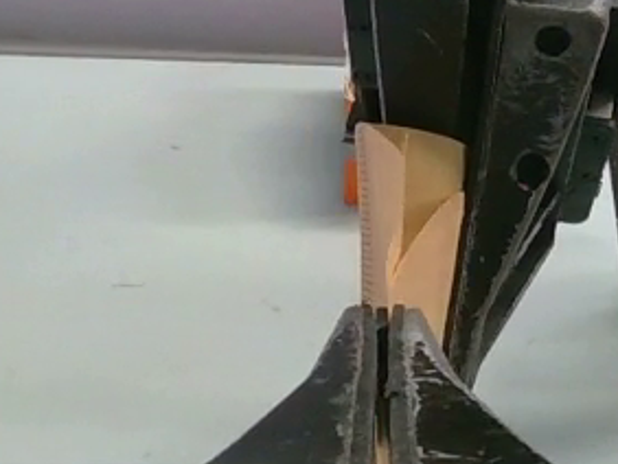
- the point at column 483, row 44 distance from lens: 0.194m
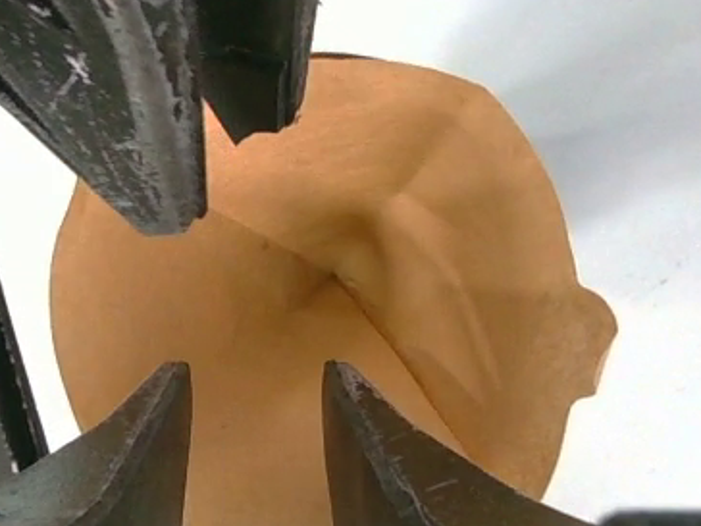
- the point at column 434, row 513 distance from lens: 0.076m
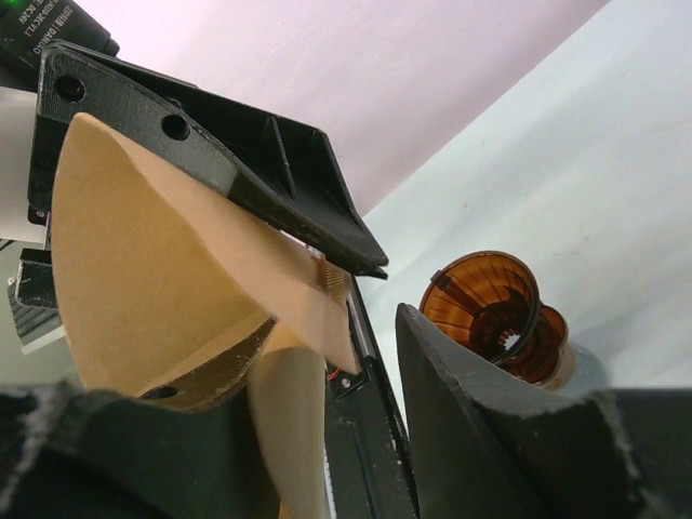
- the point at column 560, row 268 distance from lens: 0.529m
